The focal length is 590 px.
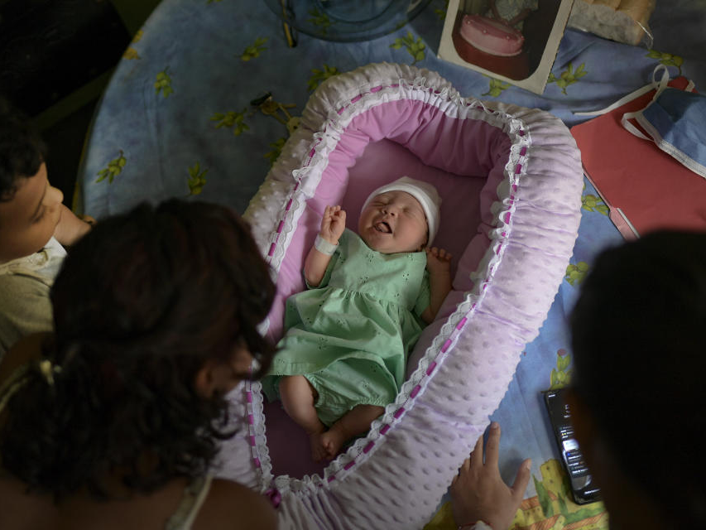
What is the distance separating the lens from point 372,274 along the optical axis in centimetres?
138

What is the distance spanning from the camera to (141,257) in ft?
2.09

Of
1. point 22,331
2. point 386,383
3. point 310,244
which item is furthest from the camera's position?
point 310,244

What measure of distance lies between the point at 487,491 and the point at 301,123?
970mm

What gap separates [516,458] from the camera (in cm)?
129

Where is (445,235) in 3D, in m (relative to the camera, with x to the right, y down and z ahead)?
(0.24, -0.08, 1.55)

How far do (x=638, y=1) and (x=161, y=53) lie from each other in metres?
1.39

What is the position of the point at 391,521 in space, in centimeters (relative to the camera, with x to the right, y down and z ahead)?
(8, 49, 114)

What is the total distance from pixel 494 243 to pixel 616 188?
53 centimetres

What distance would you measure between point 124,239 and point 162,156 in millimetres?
1085

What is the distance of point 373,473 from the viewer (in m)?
1.15

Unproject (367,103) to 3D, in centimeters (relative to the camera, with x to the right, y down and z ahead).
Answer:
(3, -40, 145)

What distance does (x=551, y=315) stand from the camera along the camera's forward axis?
144 centimetres

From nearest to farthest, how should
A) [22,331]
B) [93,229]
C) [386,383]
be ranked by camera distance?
1. [93,229]
2. [22,331]
3. [386,383]

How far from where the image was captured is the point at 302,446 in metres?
1.30

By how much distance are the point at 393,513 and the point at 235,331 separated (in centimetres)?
63

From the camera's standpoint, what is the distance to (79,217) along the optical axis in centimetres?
144

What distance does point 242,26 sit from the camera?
1.83m

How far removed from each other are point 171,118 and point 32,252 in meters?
0.78

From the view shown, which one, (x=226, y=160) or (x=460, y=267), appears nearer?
(x=460, y=267)

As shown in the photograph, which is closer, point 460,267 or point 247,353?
point 247,353

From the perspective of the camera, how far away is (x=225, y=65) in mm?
1784
